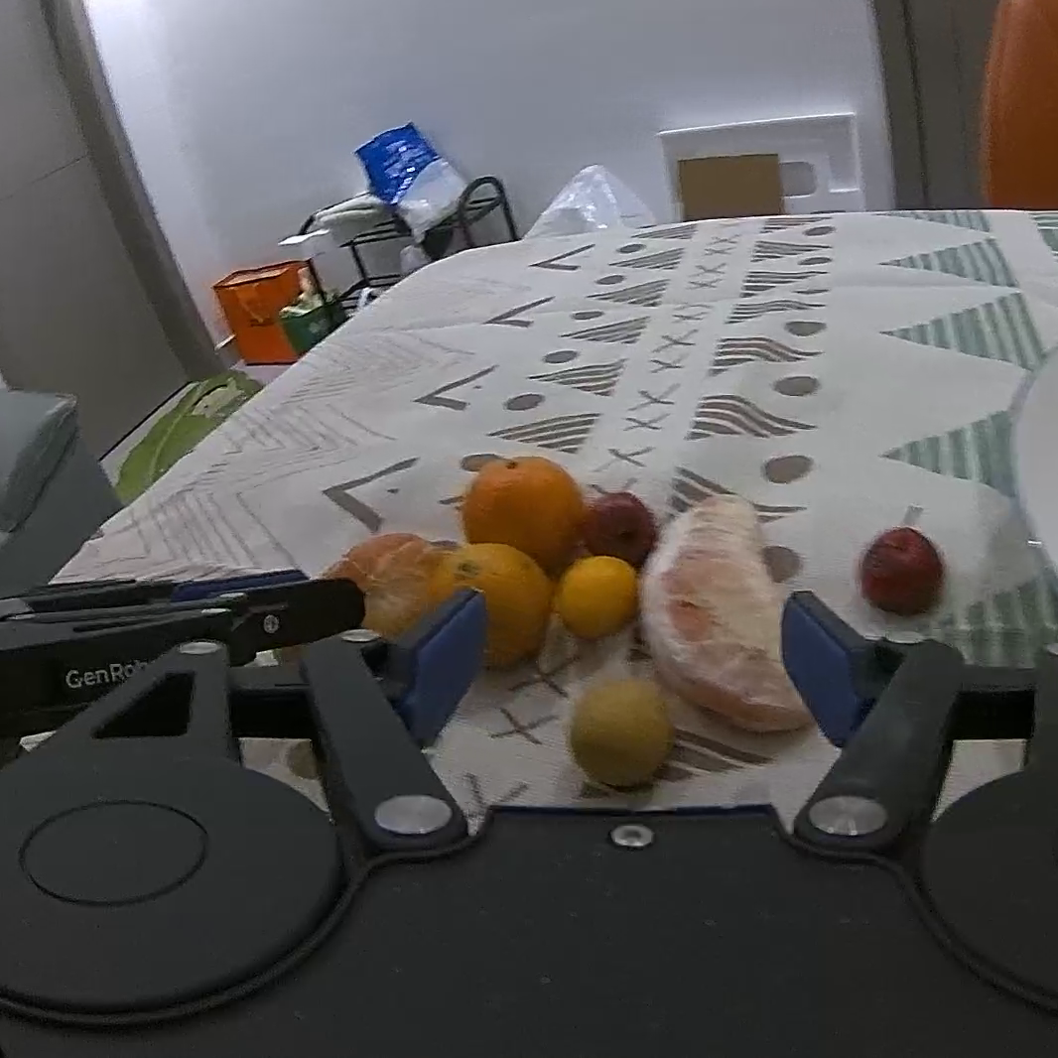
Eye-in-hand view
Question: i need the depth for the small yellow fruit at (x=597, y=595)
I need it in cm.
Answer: 21.4 centimeters

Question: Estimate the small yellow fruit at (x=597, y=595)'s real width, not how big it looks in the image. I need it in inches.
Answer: 1.0 inches

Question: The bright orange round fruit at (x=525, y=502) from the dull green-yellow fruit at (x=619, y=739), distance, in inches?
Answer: 3.6 inches

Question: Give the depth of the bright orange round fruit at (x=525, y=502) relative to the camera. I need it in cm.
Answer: 23.8 centimeters

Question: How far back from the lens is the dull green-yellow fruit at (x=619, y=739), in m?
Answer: 0.170 meters

